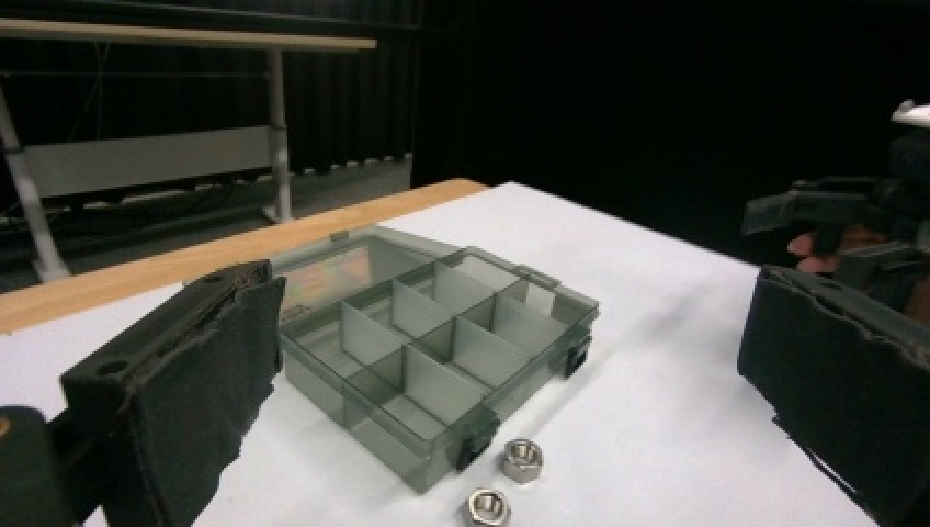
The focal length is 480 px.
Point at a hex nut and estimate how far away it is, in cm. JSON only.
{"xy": [520, 466], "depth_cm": 26.1}
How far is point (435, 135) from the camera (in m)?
1.470
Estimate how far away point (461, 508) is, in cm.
24.7
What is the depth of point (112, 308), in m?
0.358
